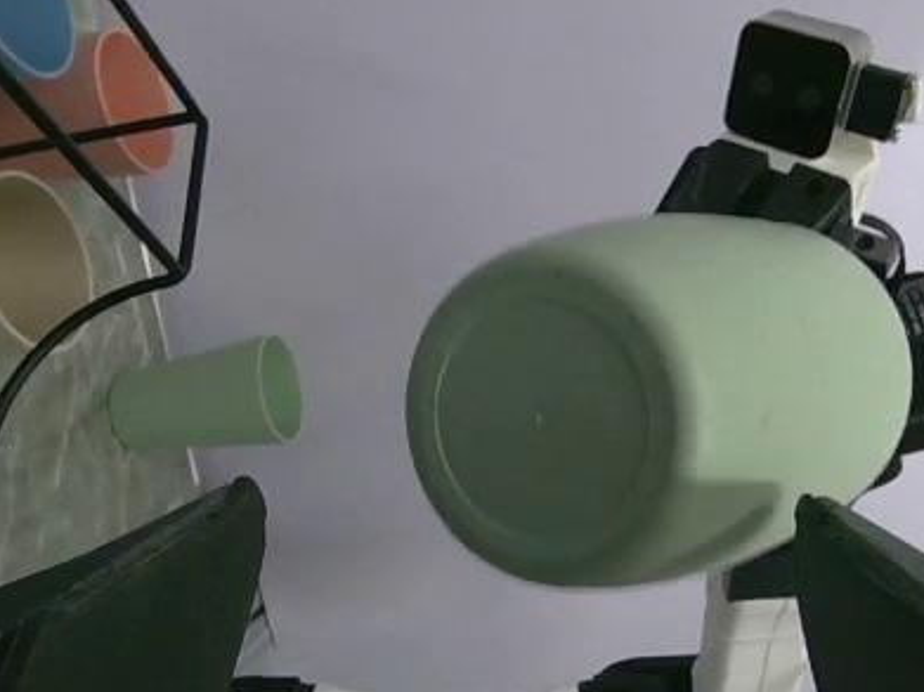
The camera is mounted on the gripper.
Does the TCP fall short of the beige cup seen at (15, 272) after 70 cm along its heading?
no
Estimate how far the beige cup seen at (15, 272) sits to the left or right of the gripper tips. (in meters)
left: 0.283 m
